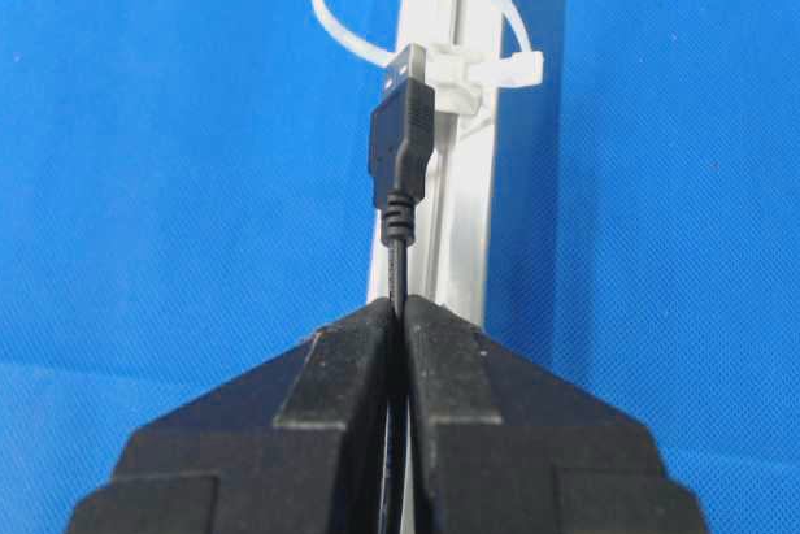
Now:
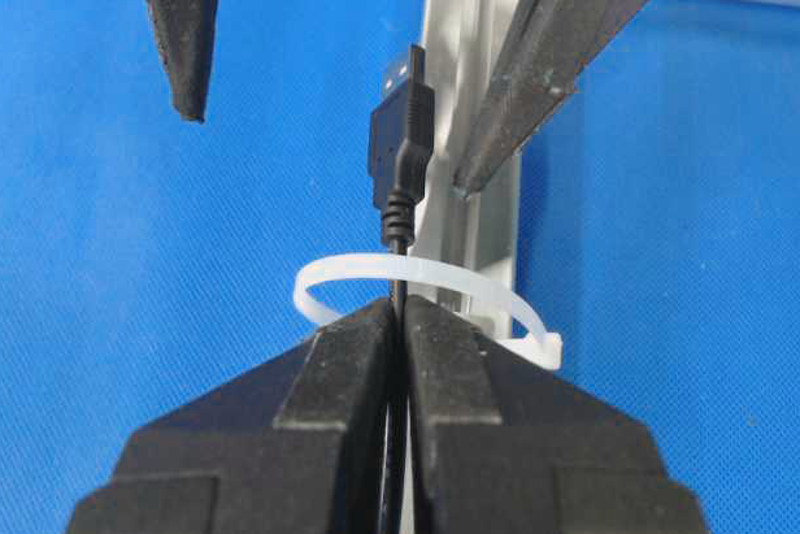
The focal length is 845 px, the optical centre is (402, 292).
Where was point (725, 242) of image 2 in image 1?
[696, 18]
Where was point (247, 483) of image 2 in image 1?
on the gripper
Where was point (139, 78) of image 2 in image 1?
out of view
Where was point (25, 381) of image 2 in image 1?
[77, 129]
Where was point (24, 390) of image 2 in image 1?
[76, 136]
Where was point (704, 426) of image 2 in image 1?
[673, 167]
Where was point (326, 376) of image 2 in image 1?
on the gripper
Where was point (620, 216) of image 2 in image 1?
out of view
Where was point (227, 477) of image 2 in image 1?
on the gripper
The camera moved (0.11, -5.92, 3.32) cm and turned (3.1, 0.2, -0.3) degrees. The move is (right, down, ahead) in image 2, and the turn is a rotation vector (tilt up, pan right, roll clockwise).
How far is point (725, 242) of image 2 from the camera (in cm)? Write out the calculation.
Same point in image 1: (696, 18)
Lens distortion: small
With the camera's turn undone = (696, 18) rotated by (-3.1, -0.2, 0.3) degrees = (689, 69)
Parallax in y = 69 - 242 = -173 px
Pixels from centre = 69 - 292 = -223 px
Depth = (focal length * move down - pixels from centre * move ahead) / parallax = (845 * (-5.92) - (-223) * 3.32) / (-173) = (-5002.4 - (-740.36)) / (-173) = -4262.04 / (-173) = 24.6 cm
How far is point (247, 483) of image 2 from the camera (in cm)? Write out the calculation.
Same point in image 1: it moves with the camera, so can't triangulate
Depth: about 7.5 cm
